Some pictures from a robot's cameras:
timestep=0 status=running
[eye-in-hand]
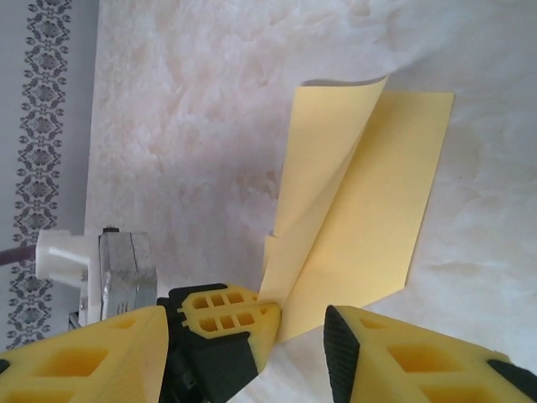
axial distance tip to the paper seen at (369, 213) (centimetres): 9.7
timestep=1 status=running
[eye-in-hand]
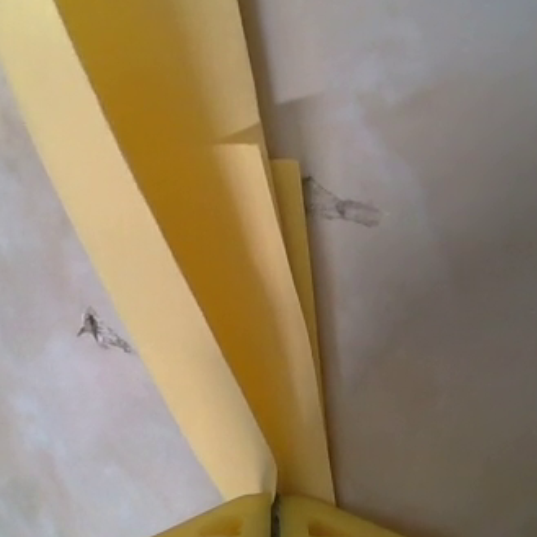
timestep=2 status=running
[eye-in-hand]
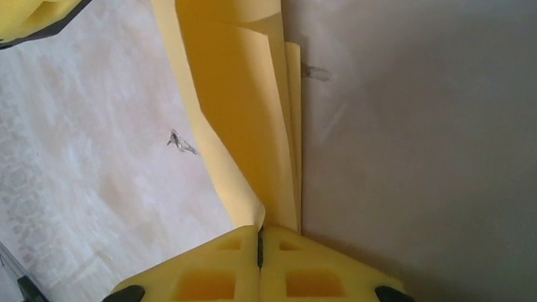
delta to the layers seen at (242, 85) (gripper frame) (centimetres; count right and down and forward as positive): (-0.4, -4.2, +0.6)
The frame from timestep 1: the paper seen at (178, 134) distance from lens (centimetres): 7.8
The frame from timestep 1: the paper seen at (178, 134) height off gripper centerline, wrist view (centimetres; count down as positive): -5.5
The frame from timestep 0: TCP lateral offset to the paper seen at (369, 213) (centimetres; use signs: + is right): +6.5
